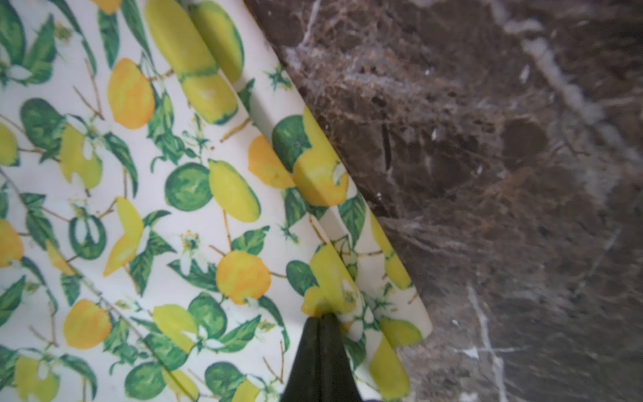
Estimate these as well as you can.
how far away is the spot at (69, 140) from the camera in this shot
(Unit: m)

0.092 m from the camera.

Check which of the spot at (149, 67) and the spot at (211, 323) is farther from the camera.

I'd go with the spot at (211, 323).

Find the depth of the spot at (343, 104). (Unit: m)

Maybe 0.086 m.

Between the spot at (272, 200) and the spot at (514, 69), how far is it (m)?

~0.096 m

How far is the spot at (514, 69) from where the picture was taken (m)?

About 0.078 m.

Is the spot at (270, 325) nearer than 0.2 m to the camera or not? (Y/N)

Y.

At what distance from the camera does the spot at (272, 200) appear (m)?

I'd say 0.085 m.

